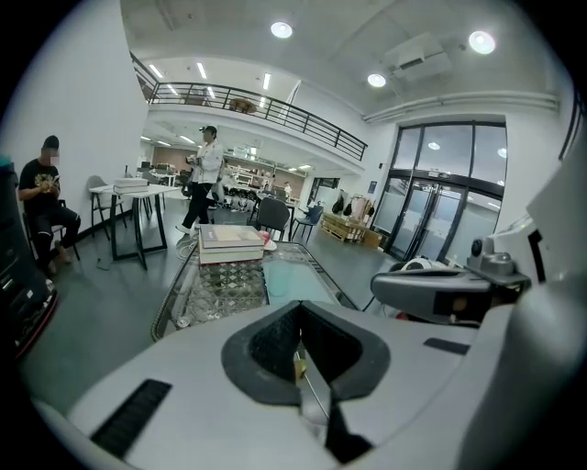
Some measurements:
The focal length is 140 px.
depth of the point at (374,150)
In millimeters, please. Its depth is about 4370 mm.
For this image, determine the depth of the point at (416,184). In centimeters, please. 323.3 cm.
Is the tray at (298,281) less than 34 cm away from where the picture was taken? no
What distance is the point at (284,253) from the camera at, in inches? 29.5 in or so.
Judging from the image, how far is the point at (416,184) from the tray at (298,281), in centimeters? roughly 481.8 cm
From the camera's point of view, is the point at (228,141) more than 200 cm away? yes
